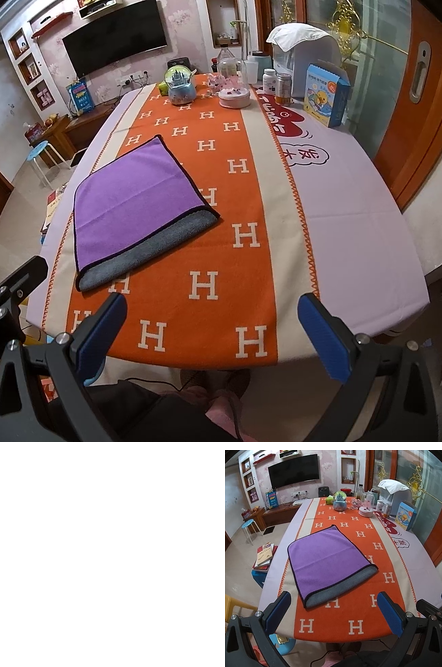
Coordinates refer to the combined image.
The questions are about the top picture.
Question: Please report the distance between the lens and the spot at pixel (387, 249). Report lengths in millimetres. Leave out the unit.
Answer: 308

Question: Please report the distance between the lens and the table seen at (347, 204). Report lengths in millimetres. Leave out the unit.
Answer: 372

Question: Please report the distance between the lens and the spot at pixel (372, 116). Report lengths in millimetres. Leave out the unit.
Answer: 544

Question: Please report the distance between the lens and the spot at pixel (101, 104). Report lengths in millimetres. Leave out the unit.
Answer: 1958

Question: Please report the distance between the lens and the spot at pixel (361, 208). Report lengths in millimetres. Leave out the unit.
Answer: 364

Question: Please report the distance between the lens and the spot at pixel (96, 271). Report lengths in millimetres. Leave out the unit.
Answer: 322

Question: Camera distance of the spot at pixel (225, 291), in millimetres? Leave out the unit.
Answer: 301

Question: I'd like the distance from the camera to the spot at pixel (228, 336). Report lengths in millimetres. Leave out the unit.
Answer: 263

